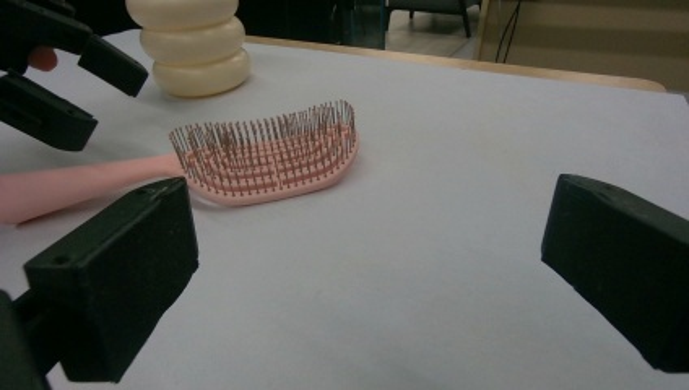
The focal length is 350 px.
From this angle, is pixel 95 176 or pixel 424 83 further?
pixel 424 83

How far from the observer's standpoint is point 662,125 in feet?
0.899

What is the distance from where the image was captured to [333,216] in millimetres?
207

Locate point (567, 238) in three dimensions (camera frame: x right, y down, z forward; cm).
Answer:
(5.3, 1.0, 8.3)

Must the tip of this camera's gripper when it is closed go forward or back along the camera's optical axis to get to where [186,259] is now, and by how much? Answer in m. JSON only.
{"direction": "back", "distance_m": 0.029}

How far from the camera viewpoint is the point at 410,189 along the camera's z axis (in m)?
0.226

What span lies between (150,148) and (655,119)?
410mm

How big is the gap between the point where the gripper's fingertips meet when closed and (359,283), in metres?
0.067

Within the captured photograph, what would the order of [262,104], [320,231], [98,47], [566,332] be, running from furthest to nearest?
1. [262,104]
2. [98,47]
3. [320,231]
4. [566,332]

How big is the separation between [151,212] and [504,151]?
24.3cm

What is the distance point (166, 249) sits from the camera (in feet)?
0.247

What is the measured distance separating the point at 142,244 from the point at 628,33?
1550mm

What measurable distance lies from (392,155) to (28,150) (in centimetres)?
30.0

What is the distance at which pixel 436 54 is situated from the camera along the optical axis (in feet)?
9.202

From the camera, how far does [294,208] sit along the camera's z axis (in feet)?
0.708

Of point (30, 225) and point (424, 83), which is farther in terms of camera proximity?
point (424, 83)

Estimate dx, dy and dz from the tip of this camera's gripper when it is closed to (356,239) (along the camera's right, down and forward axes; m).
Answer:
(-0.002, 0.018, 0.079)

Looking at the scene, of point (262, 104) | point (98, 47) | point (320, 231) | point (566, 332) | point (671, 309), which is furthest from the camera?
point (262, 104)

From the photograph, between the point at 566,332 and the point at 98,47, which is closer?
the point at 566,332

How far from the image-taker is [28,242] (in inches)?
7.99

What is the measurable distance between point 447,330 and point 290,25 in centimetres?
158.3

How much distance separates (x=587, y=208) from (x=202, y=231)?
7.34 inches

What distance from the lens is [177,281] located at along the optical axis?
0.080 meters

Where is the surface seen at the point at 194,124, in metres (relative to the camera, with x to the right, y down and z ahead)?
(-0.135, -0.063, 0.317)

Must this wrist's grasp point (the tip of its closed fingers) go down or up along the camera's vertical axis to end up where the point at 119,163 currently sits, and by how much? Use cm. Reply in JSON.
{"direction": "up", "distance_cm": 2.6}

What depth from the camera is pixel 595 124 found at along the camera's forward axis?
282 mm

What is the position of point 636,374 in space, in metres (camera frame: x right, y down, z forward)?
(0.106, 0.066, 0.128)
